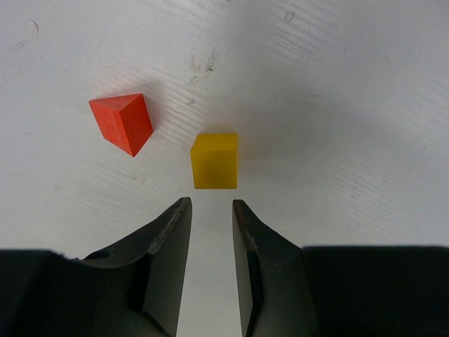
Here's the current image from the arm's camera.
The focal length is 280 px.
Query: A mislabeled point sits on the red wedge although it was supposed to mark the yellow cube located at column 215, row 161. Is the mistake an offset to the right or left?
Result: left
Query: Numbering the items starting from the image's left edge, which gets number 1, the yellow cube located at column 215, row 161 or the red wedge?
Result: the red wedge
